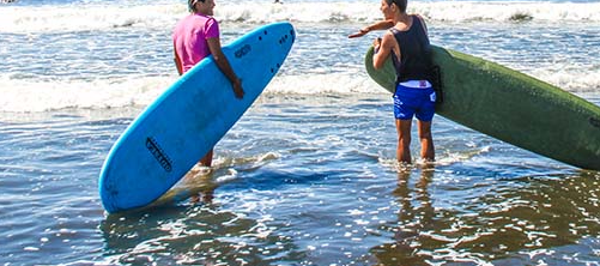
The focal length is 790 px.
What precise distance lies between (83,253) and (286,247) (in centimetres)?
120

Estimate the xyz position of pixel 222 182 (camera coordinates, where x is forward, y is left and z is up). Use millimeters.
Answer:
(6419, 616, -395)

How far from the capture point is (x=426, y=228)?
5005mm

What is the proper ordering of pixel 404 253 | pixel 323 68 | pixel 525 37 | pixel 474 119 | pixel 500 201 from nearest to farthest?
pixel 404 253 < pixel 500 201 < pixel 474 119 < pixel 323 68 < pixel 525 37

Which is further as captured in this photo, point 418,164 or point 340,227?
point 418,164

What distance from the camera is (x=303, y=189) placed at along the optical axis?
6.10 m

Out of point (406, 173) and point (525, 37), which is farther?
point (525, 37)

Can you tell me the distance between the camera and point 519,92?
6474 mm

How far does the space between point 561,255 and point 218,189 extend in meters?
2.77

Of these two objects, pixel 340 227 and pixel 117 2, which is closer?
pixel 340 227

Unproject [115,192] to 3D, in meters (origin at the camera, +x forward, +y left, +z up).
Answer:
(5.58, 1.26, -0.40)

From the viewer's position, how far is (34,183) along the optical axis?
21.0 ft

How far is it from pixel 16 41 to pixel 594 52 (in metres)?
12.5

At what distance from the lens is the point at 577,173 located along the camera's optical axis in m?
6.34

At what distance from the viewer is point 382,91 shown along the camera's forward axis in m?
10.9

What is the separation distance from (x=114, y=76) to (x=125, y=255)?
7781 mm

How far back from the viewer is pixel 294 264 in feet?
14.7

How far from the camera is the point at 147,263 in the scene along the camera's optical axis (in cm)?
463

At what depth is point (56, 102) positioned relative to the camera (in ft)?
33.2

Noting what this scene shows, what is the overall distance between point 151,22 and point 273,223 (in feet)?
63.9

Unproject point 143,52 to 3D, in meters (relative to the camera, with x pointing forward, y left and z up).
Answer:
(15.55, 3.01, 1.57)

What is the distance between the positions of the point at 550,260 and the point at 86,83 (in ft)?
27.5

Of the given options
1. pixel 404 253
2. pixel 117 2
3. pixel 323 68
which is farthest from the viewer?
pixel 117 2
